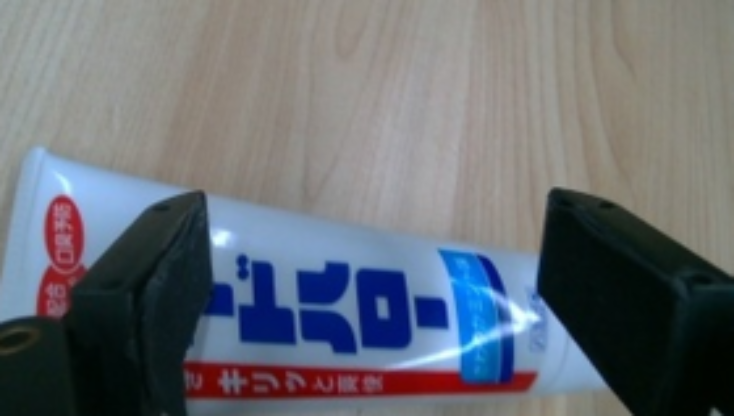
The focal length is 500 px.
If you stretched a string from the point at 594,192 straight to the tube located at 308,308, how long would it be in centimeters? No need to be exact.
Taking depth into account, the point at 594,192 and the tube located at 308,308 are 14 centimeters apart.
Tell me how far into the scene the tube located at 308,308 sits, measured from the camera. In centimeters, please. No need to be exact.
The estimated depth of the tube located at 308,308 from the camera is 11 centimeters.
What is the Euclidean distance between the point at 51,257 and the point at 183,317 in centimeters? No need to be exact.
Taking depth into account, the point at 51,257 and the point at 183,317 are 4 centimeters apart.
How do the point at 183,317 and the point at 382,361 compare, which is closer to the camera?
Out of the point at 183,317 and the point at 382,361, closest to the camera is the point at 183,317.
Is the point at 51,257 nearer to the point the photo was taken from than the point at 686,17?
yes
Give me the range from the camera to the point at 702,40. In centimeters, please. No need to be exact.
The point at 702,40 has a depth from the camera of 25 centimeters.
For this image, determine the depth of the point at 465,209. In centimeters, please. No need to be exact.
The z-distance from the camera to the point at 465,209 is 17 centimeters.
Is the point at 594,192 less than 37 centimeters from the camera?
yes
